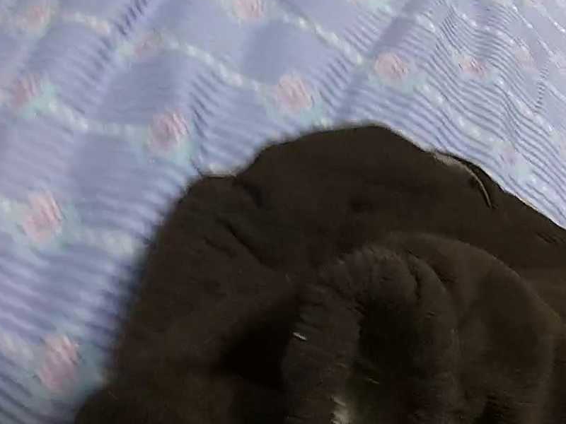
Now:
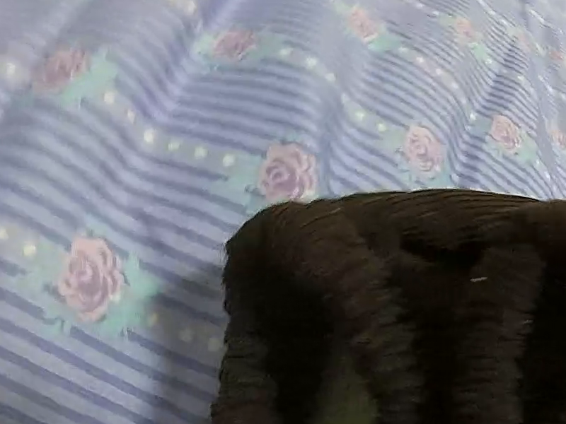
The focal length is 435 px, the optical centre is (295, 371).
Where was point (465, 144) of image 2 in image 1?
[346, 83]
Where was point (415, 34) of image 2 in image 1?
[303, 2]
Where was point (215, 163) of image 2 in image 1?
[123, 133]
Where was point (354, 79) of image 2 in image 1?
[232, 53]
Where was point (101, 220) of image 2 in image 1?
[50, 183]
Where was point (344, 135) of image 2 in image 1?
[219, 95]
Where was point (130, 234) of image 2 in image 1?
[67, 189]
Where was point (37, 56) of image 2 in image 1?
[10, 83]
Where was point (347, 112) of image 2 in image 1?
[222, 79]
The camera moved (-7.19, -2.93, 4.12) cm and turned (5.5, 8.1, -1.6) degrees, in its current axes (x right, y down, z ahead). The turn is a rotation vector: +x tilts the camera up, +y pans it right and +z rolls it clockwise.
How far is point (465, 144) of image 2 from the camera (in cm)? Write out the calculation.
In image 1: (346, 83)
Lens distortion: too large to triangulate
Depth by eye: about 15.5 cm
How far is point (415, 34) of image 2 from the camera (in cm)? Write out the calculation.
In image 1: (303, 2)
Lens distortion: too large to triangulate
Depth by eye: about 15.1 cm
